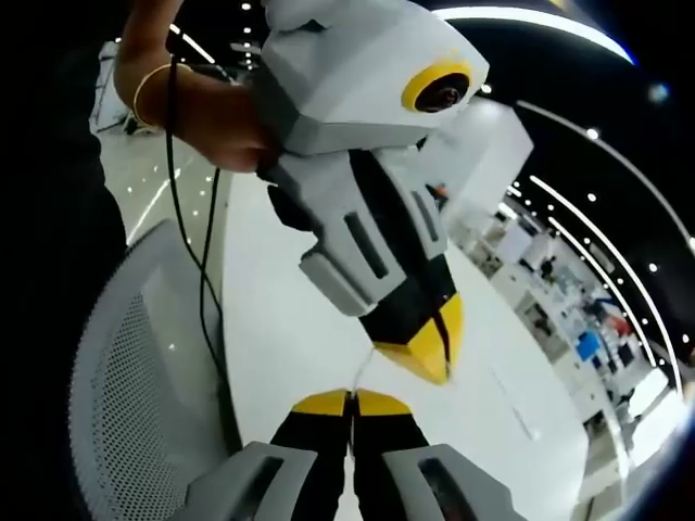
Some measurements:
From the camera, how far is the spot at pixel (405, 353)? I need it in centimeters. Reply in plain English.
Answer: Approximately 9.4 cm.
Between the spot at pixel (516, 367) and the spot at pixel (432, 432), which is nearer the lens? Reply in plain English.
Answer: That would be the spot at pixel (432, 432).
Camera-to-spot at pixel (212, 159) range? I need it in centimeters. Reply in plain English.
Answer: Around 10.7 cm.
